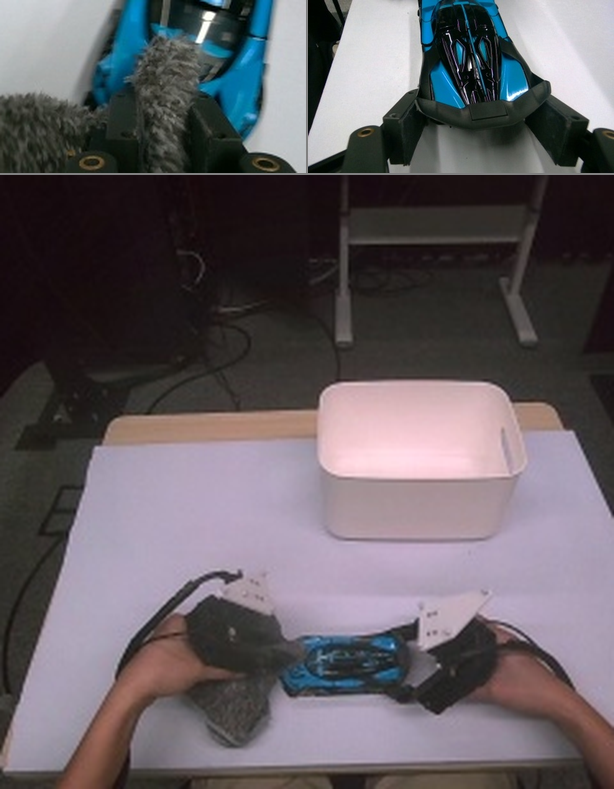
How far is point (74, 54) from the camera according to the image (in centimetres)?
14.1

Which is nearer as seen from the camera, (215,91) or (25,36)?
(215,91)

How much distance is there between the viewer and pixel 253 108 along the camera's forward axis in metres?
0.110

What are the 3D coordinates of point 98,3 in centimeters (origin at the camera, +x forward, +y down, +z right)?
(15.4, -4.1, -2.7)

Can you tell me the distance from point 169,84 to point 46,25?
80 mm

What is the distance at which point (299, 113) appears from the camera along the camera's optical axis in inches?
6.15

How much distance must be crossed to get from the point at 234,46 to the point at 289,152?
57 millimetres

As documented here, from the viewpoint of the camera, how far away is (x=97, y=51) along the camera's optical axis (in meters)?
0.144

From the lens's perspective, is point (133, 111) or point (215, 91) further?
point (215, 91)

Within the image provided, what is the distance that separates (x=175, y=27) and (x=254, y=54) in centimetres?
3.7

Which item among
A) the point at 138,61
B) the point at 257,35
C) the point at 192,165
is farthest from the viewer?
the point at 257,35

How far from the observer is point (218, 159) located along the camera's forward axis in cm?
7.5

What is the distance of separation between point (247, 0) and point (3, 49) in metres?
0.110

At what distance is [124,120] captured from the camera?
0.083 m

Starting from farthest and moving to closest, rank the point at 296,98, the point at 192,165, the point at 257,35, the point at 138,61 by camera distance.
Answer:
the point at 296,98
the point at 257,35
the point at 138,61
the point at 192,165

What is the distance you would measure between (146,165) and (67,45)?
81 millimetres

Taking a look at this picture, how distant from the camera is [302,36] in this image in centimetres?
17.4

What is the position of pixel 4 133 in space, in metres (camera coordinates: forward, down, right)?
(0.090, 0.014, -0.044)

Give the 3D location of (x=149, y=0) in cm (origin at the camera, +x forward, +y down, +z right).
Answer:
(12.4, -3.4, -0.2)

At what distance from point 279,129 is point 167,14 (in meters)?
0.076

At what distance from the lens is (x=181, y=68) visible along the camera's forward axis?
9.6cm

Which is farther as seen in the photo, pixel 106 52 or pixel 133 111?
pixel 106 52

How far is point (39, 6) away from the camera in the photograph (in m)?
0.146
